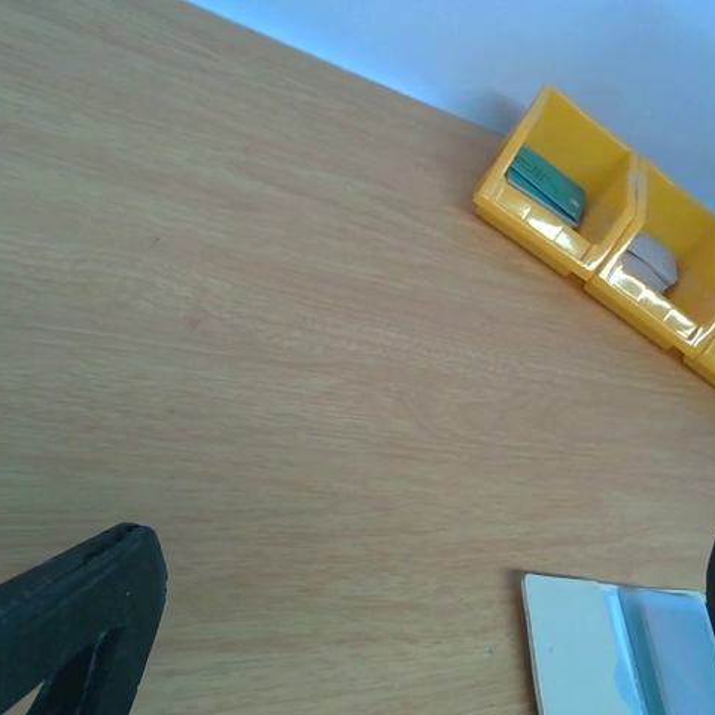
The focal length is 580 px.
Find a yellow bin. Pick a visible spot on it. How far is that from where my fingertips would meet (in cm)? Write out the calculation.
Where the fingertips would meet: pixel (435, 559), depth ≈ 9.5 cm
Yellow bin: pixel (553, 127), depth ≈ 58.6 cm
Forward = object depth - fingertip depth = 58.6 - 9.5 = 49.1 cm
Right of the fingertips ≈ 12.2 cm
Down from the fingertips ≈ -26.2 cm
Distance = sqrt(forward^2 + right^2 + down^2) = sqrt(49.1^2 + 12.2^2 + (-26.2)^2) = 57.0 cm
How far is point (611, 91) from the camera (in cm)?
64.6
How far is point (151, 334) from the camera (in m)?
0.289
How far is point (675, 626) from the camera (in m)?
0.341
